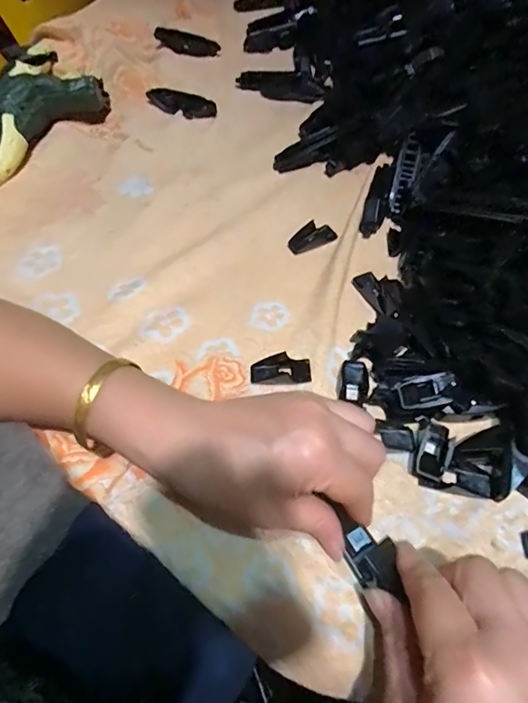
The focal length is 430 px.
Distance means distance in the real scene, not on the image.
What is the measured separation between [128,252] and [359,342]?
211mm

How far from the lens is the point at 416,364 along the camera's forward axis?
0.957ft

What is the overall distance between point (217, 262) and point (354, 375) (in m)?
0.152

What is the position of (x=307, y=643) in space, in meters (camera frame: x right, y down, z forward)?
(0.022, 0.151, 0.221)

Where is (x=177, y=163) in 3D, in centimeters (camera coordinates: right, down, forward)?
(-8.9, -19.2, 43.8)

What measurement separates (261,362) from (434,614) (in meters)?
0.180

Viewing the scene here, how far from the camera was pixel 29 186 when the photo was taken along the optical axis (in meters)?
0.419

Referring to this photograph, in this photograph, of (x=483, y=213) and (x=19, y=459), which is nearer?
(x=483, y=213)

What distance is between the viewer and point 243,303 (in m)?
0.341

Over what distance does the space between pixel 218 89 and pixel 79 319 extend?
360 millimetres

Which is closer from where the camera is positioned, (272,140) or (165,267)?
(165,267)

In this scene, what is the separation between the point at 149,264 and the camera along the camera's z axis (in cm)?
36.0

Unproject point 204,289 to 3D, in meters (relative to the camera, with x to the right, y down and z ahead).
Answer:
(-0.048, -0.050, 0.347)

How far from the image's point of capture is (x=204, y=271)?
14.10 inches

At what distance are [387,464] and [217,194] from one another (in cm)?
28.8

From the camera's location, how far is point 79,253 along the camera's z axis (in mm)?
369

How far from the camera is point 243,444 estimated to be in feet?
0.656

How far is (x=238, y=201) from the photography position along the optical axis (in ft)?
1.326

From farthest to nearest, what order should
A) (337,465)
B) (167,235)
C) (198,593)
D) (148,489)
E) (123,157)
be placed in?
(123,157), (167,235), (148,489), (198,593), (337,465)

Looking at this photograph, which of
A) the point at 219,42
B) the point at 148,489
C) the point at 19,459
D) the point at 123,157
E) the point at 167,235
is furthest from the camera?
the point at 19,459

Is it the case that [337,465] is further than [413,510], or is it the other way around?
[413,510]

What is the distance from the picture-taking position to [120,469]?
271mm

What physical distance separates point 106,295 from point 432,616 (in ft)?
0.976
